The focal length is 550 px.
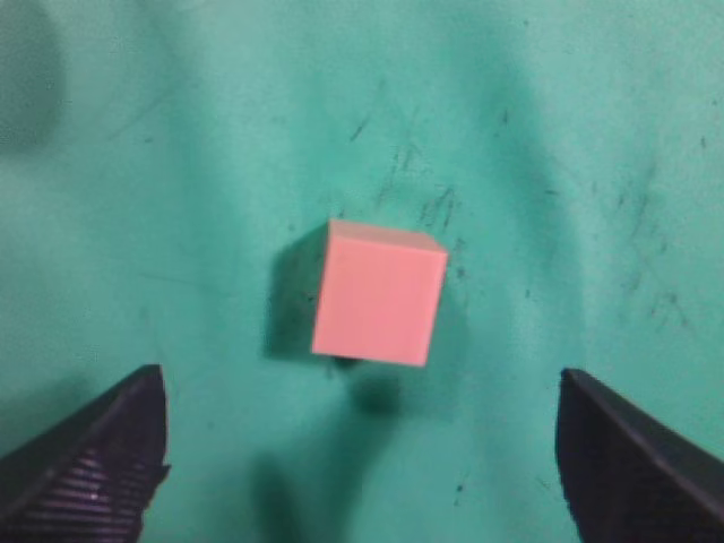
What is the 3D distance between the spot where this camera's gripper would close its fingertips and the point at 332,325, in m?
0.014

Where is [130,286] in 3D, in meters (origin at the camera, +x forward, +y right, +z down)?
(0.154, -0.065, 0.010)

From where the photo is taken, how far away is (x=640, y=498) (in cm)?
8.3

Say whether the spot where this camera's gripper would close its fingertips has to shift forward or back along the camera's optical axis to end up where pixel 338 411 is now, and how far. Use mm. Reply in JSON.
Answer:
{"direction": "forward", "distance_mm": 45}

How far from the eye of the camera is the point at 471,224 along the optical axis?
15.9 cm

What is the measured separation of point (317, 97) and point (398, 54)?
2.5 cm

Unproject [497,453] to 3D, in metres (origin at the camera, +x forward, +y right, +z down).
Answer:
(0.173, 0.041, 0.063)

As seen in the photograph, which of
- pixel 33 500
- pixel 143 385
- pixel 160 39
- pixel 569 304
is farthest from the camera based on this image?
pixel 569 304

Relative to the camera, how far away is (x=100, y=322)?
0.510ft

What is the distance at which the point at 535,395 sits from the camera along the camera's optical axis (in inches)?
6.71

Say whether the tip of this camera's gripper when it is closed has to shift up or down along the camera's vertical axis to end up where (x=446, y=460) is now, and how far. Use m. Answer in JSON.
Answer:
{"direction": "down", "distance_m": 0.039}

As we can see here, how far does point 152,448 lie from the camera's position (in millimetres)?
104

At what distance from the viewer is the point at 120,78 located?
145mm

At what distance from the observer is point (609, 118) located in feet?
0.518

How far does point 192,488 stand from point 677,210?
0.540ft

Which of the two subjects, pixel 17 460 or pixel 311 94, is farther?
pixel 311 94

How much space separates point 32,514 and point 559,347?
141 mm

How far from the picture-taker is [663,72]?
0.157 meters

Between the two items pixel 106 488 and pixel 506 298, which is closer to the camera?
pixel 106 488

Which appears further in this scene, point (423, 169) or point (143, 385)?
point (423, 169)

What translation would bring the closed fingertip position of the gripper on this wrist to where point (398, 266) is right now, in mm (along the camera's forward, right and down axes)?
(7, 9, -22)

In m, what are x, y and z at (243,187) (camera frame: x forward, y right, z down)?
(0.152, -0.033, -0.017)

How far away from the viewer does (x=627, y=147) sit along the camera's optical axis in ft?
0.524

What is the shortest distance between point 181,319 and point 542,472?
0.393 ft

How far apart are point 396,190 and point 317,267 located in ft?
0.102

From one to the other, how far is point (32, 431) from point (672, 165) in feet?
0.651

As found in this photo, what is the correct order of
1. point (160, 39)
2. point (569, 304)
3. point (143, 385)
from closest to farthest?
point (143, 385)
point (160, 39)
point (569, 304)
